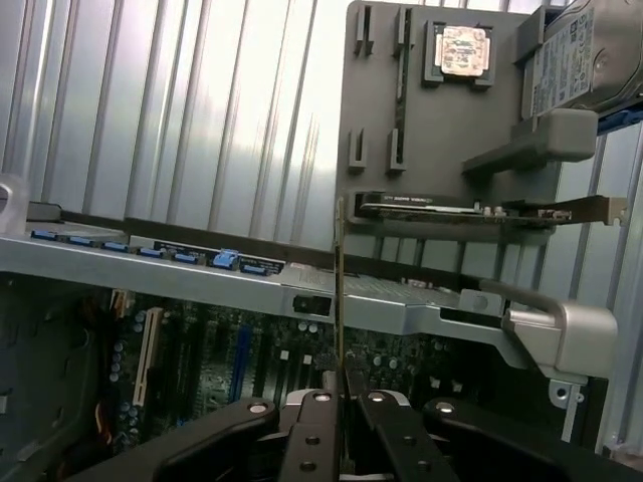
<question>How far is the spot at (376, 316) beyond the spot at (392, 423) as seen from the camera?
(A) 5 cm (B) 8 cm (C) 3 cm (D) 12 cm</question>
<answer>D</answer>
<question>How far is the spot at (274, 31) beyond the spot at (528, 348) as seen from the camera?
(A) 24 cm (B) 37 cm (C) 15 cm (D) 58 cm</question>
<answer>C</answer>
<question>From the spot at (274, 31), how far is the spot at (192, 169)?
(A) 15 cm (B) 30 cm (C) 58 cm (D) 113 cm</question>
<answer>A</answer>
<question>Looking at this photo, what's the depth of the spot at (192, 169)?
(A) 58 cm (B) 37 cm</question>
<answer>B</answer>
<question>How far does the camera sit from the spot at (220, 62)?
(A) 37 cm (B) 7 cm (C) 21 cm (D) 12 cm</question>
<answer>A</answer>
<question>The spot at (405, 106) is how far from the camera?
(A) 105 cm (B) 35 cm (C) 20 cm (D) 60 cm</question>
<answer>B</answer>
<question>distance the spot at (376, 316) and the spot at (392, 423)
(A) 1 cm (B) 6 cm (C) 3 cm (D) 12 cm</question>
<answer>D</answer>
